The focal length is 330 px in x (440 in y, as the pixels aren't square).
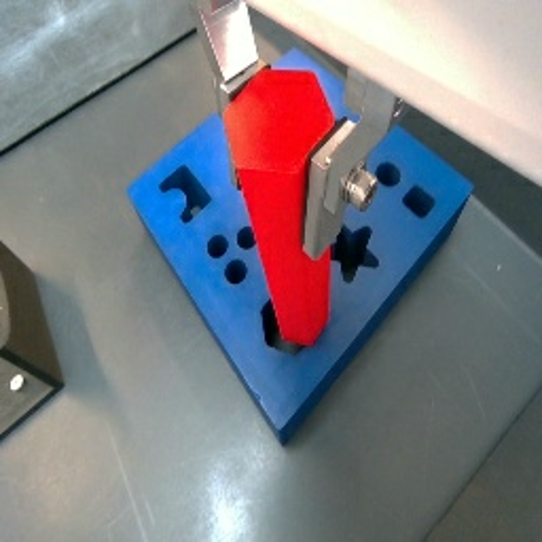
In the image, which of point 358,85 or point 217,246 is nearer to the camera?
point 358,85

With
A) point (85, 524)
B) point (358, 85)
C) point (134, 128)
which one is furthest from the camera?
point (134, 128)

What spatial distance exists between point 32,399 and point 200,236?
0.185 m

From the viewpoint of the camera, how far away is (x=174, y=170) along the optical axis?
32.6 cm

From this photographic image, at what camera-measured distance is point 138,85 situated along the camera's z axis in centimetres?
46.6

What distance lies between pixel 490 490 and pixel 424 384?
6.8cm

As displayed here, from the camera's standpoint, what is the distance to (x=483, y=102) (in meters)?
0.062

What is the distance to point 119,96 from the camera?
462 mm

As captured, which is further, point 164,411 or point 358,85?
point 164,411

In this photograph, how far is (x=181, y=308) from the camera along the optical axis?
0.322 meters

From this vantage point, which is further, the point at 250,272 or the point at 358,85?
the point at 250,272

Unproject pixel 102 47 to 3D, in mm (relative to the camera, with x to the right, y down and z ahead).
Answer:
(-229, -236, 462)

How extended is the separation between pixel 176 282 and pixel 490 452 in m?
0.291

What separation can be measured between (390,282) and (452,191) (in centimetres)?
9.2

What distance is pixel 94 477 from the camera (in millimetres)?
269

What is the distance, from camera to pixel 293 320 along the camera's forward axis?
0.200 meters

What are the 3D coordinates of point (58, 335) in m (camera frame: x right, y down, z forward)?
(-0.204, 0.048, 0.323)

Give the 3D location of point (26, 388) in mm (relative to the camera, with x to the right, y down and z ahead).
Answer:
(-212, 78, 290)

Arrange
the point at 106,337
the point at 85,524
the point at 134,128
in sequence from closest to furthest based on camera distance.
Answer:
1. the point at 85,524
2. the point at 106,337
3. the point at 134,128

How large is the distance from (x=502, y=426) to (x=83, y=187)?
1.519 ft

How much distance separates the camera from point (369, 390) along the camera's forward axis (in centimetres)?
27.6

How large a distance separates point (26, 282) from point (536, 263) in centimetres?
49.2

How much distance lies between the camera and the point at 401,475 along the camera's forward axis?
250mm
